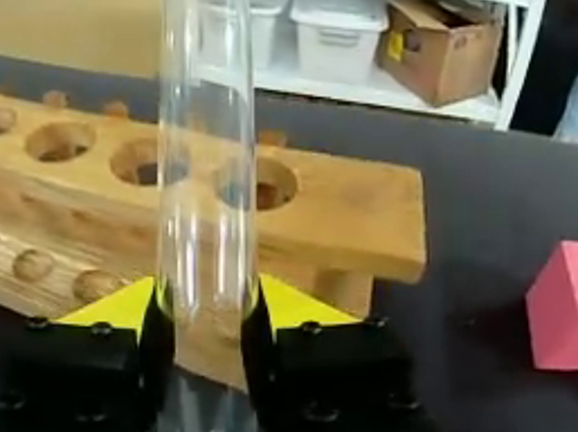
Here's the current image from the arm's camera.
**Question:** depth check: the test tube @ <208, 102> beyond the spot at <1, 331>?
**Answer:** no

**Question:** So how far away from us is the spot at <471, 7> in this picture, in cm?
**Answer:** 137.9cm

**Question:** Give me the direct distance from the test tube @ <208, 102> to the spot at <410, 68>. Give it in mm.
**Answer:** 1470mm

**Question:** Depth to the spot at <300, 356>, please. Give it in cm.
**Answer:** 7.4cm

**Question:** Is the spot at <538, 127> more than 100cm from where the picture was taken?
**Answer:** yes

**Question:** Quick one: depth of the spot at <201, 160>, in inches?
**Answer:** 4.1in

